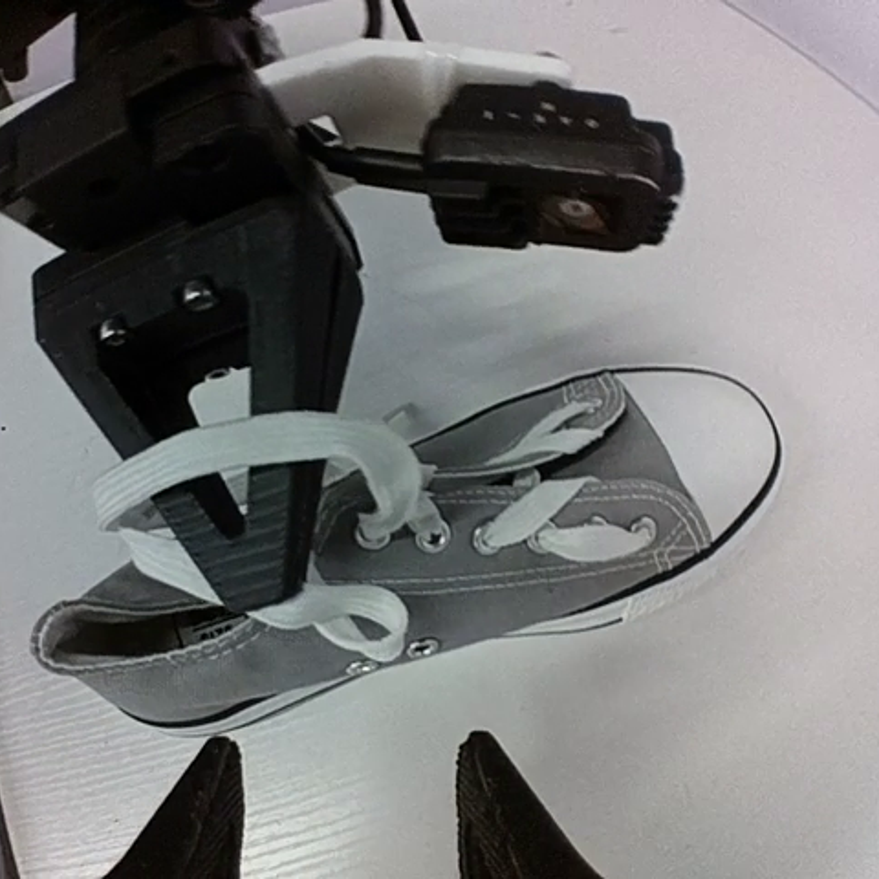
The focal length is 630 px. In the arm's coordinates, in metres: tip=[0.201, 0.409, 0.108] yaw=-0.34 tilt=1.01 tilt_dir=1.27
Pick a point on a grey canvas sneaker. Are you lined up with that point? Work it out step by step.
Grey canvas sneaker: pixel (586, 502)
Where the gripper would land if it went straight down: (382, 770)
Offset right in the image ≈ 0.062 m
Offset up in the image ≈ 0.068 m
Image right, in the arm's axes = (cos(yaw), sin(yaw)) = (cos(-0.34), sin(-0.34)) = (0.943, -0.333)
Image up, in the arm's axes = (-sin(yaw), cos(yaw)) = (0.333, 0.943)
Move = offset right × image right + offset up × image up = 0.062 × (0.943, -0.333) + 0.068 × (0.333, 0.943) = (0.081, 0.043) m
Goal = tip + move = (0.201, 0.409) + (0.081, 0.043) = (0.282, 0.452) m
Distance to move = √(0.081² + 0.043²) = 0.092 m
Lined up (within 0.02 m)? 0.092 ≥ 0.02, so no
